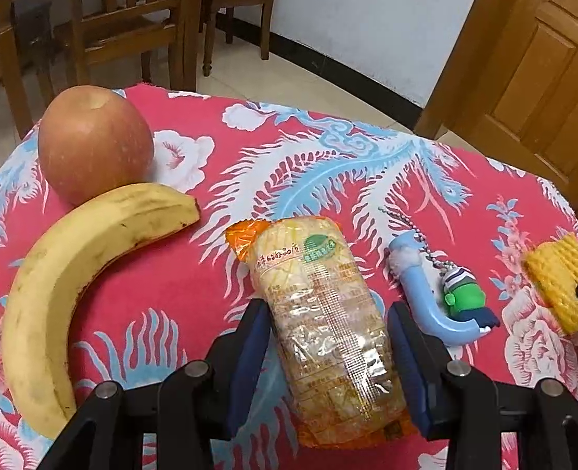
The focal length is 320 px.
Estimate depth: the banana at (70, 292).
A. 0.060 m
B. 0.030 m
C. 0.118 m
C
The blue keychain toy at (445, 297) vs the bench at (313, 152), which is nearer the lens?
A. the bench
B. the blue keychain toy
B
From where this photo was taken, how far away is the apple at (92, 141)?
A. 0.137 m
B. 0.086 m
A
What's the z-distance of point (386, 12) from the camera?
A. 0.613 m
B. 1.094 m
B
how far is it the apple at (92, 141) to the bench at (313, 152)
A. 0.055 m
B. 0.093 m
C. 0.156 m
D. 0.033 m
C
